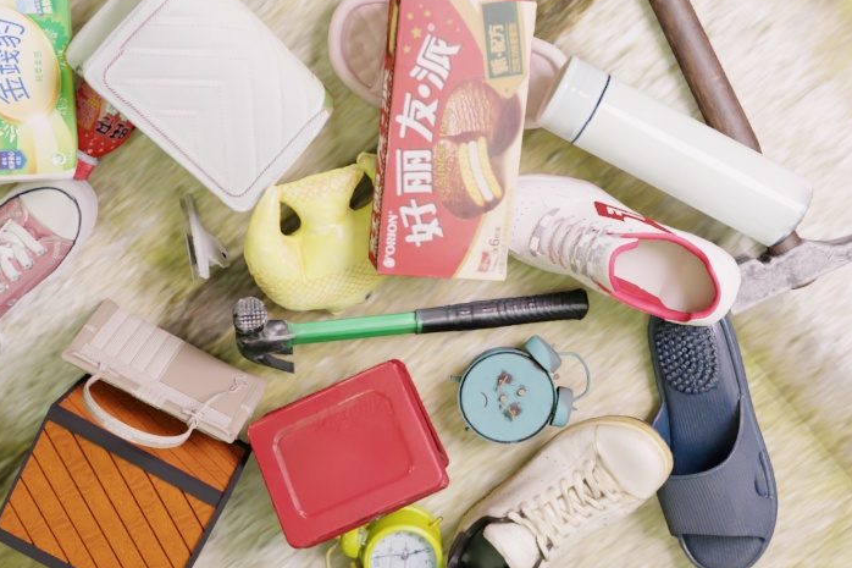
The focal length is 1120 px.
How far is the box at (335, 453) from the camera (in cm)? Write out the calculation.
Edges: (266, 489), (429, 417)
Physical size across the line of sight ≈ 16.2 cm
Size in pixels = √((429 - 266)² + (489 - 417)²) = 178 px
Distance from the camera = focal length × physical size / size in pixels = 1120 × 16.2 / 178 = 101.9 cm
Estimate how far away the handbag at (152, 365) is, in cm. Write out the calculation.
Edges: (70, 343), (240, 431)
Physical size across the line of sight ≈ 16.9 cm
Size in pixels = √((240 - 70)² + (431 - 343)²) = 191 px
Distance from the camera = focal length × physical size / size in pixels = 1120 × 16.9 / 191 = 99.1 cm
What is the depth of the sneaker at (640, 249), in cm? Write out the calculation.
Edges: (514, 204), (737, 296)
Physical size across the line of sight ≈ 20.6 cm
Size in pixels = √((737 - 514)² + (296 - 204)²) = 241 px
Distance from the camera = focal length × physical size / size in pixels = 1120 × 20.6 / 241 = 95.7 cm
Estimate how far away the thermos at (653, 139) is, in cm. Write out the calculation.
Edges: (551, 91), (802, 217)
Physical size across the line of sight ≈ 23.6 cm
Size in pixels = √((802 - 551)² + (217 - 91)²) = 281 px
Distance from the camera = focal length × physical size / size in pixels = 1120 × 23.6 / 281 = 94.1 cm
